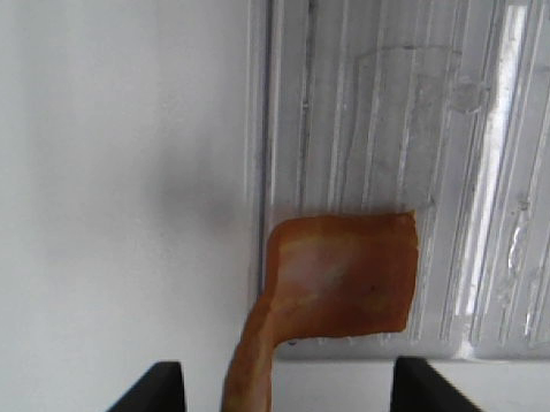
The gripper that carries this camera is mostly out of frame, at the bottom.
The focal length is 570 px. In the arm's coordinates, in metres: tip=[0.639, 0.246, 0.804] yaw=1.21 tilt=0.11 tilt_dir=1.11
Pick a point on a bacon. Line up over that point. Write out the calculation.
Bacon: pixel (340, 277)
Going straight down, the gripper lands at: (258, 271)
Gap right in the image: about 0.027 m
Gap up in the image: about -0.003 m
Image right, in the arm's axes = (cos(yaw), sin(yaw)) = (cos(1.21), sin(1.21)) = (0.353, 0.936)
Image up, in the arm's axes = (-sin(yaw), cos(yaw)) = (-0.936, 0.353)
Move = gap right * image right + gap up * image up = 0.027 * (0.353, 0.936) + (-0.003) * (-0.936, 0.353) = (0.012, 0.024) m
Goal = tip + move = (0.639, 0.246) + (0.012, 0.024) = (0.651, 0.270) m
Distance to move = sqrt(0.012^2 + 0.024^2) = 0.027 m
Lined up before moving (within 0.02 m)? 0.027 >= 0.02, so no
